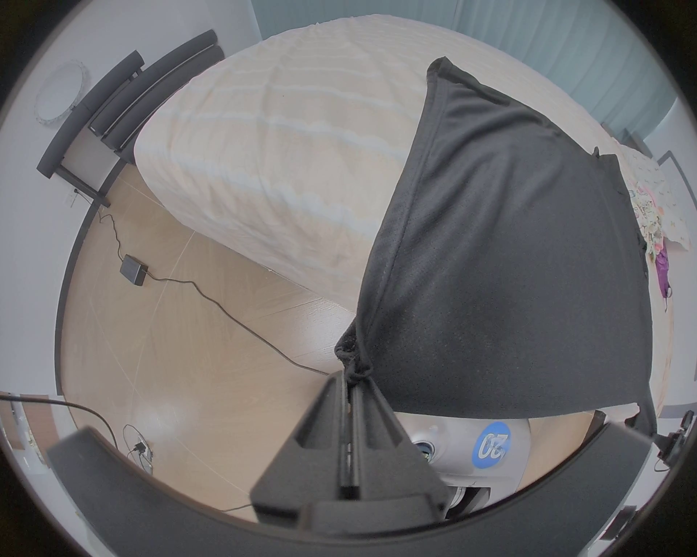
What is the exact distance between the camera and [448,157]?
12.8cm

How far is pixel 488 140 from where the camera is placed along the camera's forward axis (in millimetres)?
138

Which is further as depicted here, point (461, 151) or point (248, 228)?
point (248, 228)

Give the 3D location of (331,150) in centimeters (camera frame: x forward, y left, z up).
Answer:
(14.5, 1.5, 11.2)

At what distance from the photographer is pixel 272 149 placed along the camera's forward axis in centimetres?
15.1

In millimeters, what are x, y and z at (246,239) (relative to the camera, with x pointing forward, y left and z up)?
(229, 135, 52)

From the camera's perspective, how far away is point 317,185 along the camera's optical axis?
14.5cm

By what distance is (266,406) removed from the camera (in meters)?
0.49

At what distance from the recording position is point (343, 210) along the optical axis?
0.14 meters

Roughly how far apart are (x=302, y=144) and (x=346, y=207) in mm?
80

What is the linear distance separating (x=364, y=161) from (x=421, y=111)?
0.379 ft

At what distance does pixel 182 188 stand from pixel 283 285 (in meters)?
0.40

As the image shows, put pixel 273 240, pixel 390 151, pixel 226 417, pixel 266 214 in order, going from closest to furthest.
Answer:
pixel 390 151 → pixel 266 214 → pixel 273 240 → pixel 226 417

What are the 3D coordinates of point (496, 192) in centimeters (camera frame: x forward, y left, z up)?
(11.8, -11.9, 6.9)

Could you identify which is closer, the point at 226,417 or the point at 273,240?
the point at 273,240

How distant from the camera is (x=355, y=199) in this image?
0.14 metres

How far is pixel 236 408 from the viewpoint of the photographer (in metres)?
0.48

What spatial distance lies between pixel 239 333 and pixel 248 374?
0.14 meters

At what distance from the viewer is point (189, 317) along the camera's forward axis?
552 mm

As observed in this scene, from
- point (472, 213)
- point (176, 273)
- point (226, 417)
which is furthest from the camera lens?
point (176, 273)

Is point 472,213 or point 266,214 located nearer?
point 472,213

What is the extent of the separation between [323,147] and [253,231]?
0.12m

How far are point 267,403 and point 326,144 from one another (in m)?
0.65
